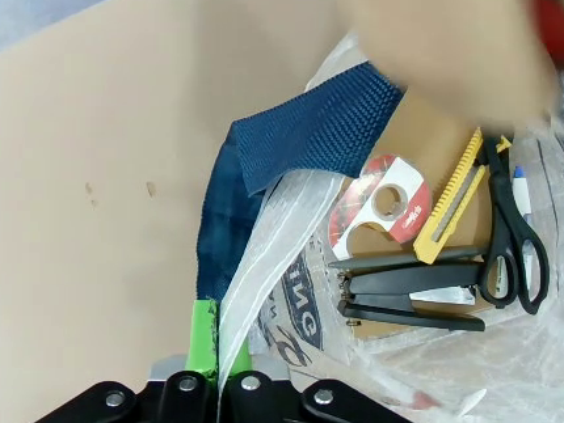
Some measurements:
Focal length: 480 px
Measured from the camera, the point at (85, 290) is 0.403m away.
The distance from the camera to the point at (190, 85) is 0.403m.
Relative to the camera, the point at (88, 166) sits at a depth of 0.403m.
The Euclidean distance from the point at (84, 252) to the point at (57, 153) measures 0.096m.
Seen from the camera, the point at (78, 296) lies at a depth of 0.403m.
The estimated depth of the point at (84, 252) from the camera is 0.403m.
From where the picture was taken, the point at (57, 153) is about 0.404m away.
